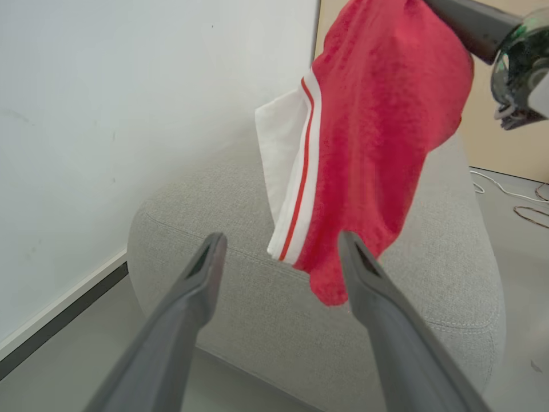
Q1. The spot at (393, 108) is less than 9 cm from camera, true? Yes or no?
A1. no

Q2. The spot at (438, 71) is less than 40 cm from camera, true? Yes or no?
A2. yes

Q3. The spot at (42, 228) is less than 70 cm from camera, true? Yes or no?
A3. yes

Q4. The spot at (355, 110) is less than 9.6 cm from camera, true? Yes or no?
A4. no

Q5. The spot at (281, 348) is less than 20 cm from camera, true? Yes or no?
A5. no

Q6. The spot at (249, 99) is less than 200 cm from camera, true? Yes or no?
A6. yes

